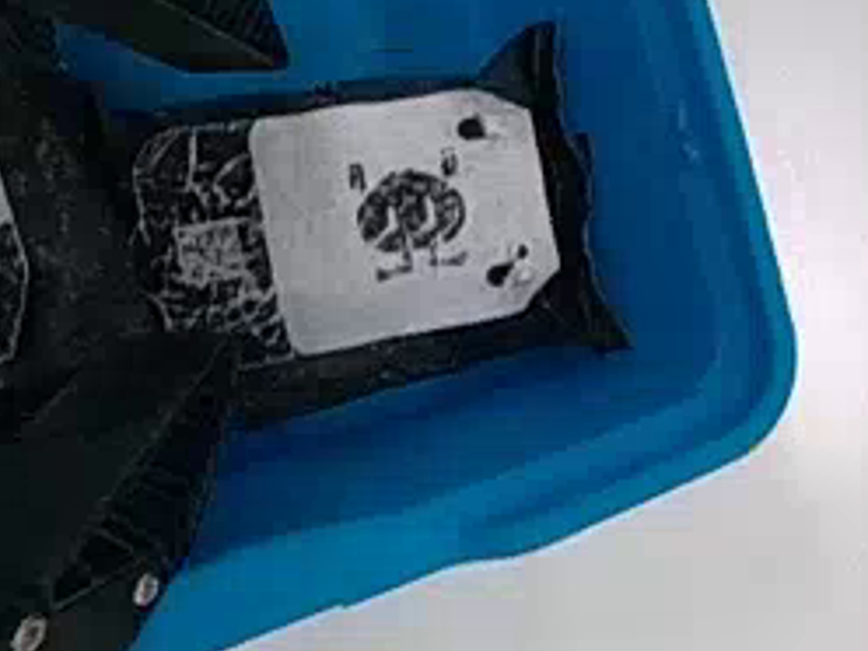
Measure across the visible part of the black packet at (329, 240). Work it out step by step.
Physical size ≈ 10.8 cm
Opposite edges: (140, 281), (589, 185)
Size in pixels = √((589 - 140)² + (281 - 185)²) = 459 px
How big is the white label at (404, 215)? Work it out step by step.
Physical size ≈ 6.6 cm
Opposite edges: (266, 242), (545, 188)
Size in pixels = √((545 - 266)² + (242 - 188)²) = 284 px
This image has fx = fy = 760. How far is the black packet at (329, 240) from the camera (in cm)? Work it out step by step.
Distance = focal length · physical size / size in pixels = 760 · 10.8 / 459 = 17.9 cm
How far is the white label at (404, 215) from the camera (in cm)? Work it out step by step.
Distance = focal length · physical size / size in pixels = 760 · 6.6 / 284 = 17.7 cm
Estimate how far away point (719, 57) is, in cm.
16.9
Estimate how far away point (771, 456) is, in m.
0.244
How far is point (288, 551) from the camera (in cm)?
13.4
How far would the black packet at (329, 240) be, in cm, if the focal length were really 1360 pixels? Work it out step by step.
Distance = focal length · physical size / size in pixels = 1360 · 10.8 / 459 = 32.0 cm
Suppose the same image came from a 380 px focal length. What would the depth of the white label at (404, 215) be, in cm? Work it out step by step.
Distance = focal length · physical size / size in pixels = 380 · 6.6 / 284 = 8.8 cm
